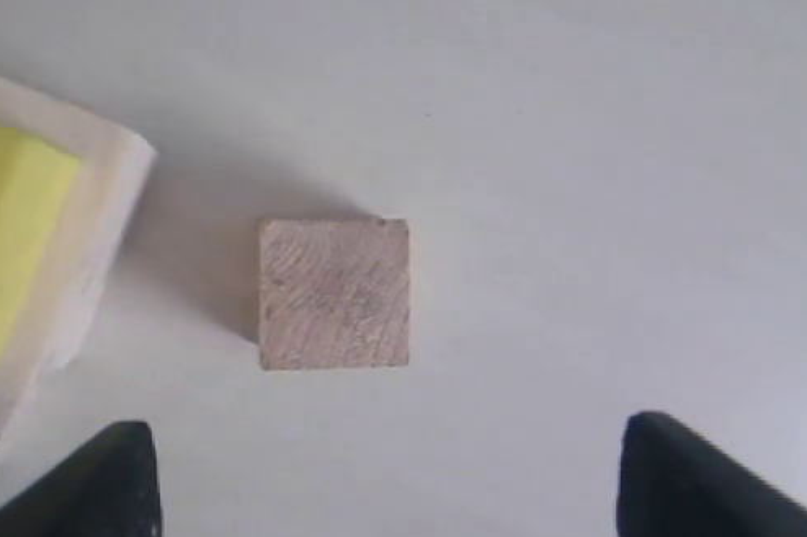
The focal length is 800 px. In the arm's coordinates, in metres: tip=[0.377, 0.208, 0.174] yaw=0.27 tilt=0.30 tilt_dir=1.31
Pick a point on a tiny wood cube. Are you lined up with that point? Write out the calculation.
Tiny wood cube: at (334, 276)
Going straight down, the gripper lands at: (306, 312)
Gap right in the picture ~ 0.010 m
Gap up in the picture ~ 0.012 m
Picture right, in the arm's axes = (cos(yaw), sin(yaw)) = (cos(0.27), sin(0.27)) = (0.964, 0.267)
Picture up, in the arm's axes = (-sin(yaw), cos(yaw)) = (-0.267, 0.964)
Move = gap right * picture right + gap up * picture up = 0.010 * (0.964, 0.267) + 0.012 * (-0.267, 0.964) = (0.006, 0.014) m
New position = tip + move = (0.377, 0.208) + (0.006, 0.014) = (0.383, 0.222) m
Length of the move = sqrt(0.006**2 + 0.014**2) = 0.015 m
Lined up (within 0.02 m)? 0.015 < 0.02, so yes
